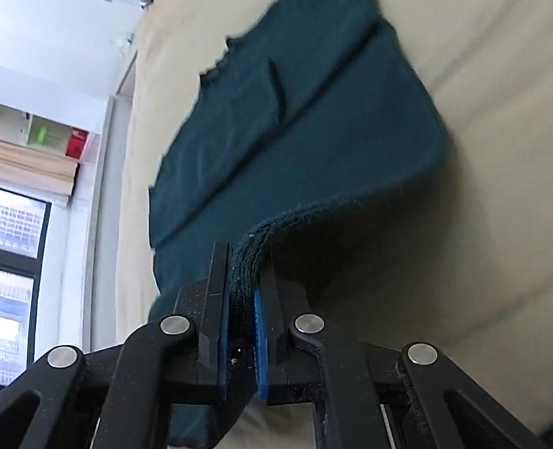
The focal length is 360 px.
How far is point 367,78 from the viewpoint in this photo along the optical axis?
0.313 metres

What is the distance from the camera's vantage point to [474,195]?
0.223m

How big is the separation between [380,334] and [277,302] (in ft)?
0.660

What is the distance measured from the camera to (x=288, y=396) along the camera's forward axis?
0.235 feet

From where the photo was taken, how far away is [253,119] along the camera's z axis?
1.473ft

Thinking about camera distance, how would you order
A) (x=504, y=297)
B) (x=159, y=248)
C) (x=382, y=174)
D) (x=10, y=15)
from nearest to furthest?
(x=504, y=297)
(x=382, y=174)
(x=159, y=248)
(x=10, y=15)

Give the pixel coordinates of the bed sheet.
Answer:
(545,46)

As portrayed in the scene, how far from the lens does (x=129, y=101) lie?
205.4cm

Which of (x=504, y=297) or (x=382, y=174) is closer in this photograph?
(x=504, y=297)

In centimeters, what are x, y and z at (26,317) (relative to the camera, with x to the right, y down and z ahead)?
(-182.7, 79.2, 220.8)

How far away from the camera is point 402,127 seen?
280 millimetres

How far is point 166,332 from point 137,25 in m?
2.414

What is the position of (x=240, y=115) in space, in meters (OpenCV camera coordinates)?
(-0.048, -0.148, 0.476)

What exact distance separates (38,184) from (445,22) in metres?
2.933

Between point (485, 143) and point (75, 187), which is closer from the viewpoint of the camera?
point (485, 143)

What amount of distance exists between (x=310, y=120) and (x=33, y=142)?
9.327 feet

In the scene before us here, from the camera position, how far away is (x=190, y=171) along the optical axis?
1.841ft

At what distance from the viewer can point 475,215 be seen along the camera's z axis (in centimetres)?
22.1
